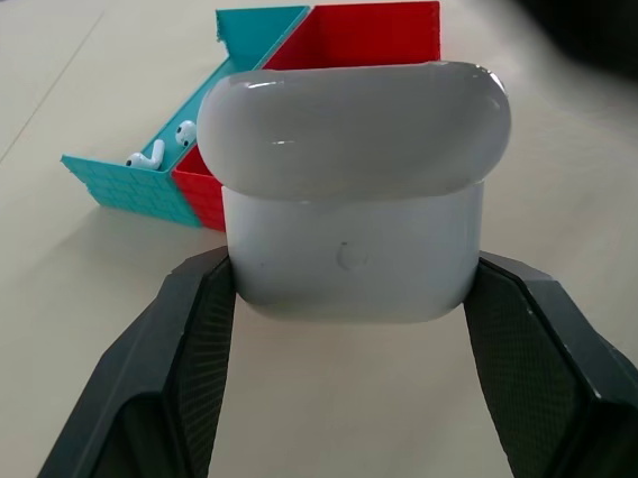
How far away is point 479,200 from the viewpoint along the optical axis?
0.08 m

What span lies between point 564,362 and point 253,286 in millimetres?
56

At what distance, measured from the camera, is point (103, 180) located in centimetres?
26.9

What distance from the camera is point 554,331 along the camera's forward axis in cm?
6.4

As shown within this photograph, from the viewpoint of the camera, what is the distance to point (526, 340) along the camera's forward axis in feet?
0.23

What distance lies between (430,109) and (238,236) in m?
0.04

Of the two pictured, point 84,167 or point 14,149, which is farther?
point 14,149

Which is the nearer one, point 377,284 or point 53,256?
point 377,284

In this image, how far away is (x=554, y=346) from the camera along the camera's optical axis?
63 millimetres

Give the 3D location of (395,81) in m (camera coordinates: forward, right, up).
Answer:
(0.076, 0.013, 0.027)

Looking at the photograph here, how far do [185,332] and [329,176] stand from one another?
0.04 m

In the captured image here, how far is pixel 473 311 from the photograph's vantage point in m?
0.09

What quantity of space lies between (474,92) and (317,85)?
1.05 inches

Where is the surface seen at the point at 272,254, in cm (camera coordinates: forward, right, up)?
(8.6, -0.9, -0.3)

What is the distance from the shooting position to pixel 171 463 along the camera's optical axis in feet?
0.21

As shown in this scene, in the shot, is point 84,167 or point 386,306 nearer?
point 386,306

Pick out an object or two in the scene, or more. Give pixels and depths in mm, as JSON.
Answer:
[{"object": "white case", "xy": [356, 200], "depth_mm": 81}]

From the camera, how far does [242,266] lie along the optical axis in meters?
0.09
